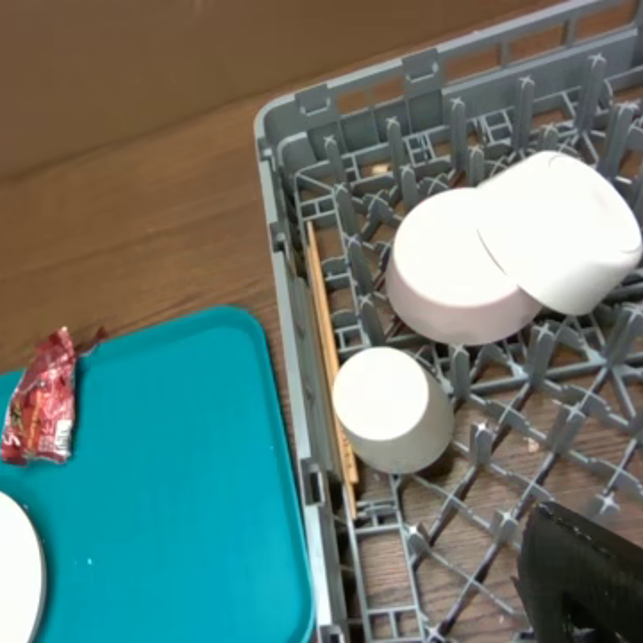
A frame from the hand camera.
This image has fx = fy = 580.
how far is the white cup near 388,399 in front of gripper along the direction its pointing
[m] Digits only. 0.217
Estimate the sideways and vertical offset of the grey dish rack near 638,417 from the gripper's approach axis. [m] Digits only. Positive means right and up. 0.256, -0.143
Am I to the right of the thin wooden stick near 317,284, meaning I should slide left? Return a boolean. false
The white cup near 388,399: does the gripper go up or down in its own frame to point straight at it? down
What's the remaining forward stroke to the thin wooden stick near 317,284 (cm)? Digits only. 40.3
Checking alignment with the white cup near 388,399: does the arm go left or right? right
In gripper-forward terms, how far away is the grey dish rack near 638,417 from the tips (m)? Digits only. 0.245
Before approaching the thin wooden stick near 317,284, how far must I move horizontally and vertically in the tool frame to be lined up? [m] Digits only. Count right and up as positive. 0.061, -0.112
